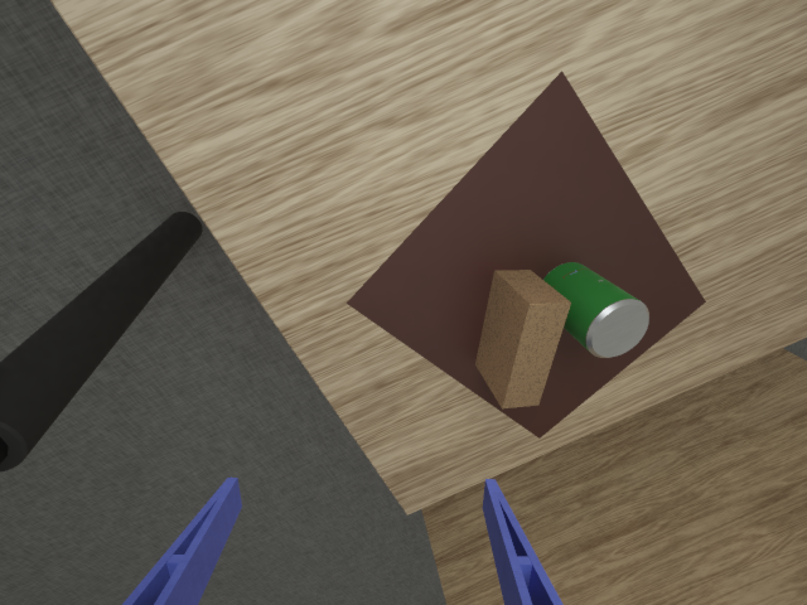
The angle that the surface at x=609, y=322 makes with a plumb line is 89 degrees.
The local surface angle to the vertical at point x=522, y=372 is 90 degrees.
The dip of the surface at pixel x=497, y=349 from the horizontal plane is 90 degrees.
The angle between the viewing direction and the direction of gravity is 31 degrees.
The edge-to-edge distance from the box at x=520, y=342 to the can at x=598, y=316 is 0.016 m.
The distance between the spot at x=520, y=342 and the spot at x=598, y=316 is 0.082 m.
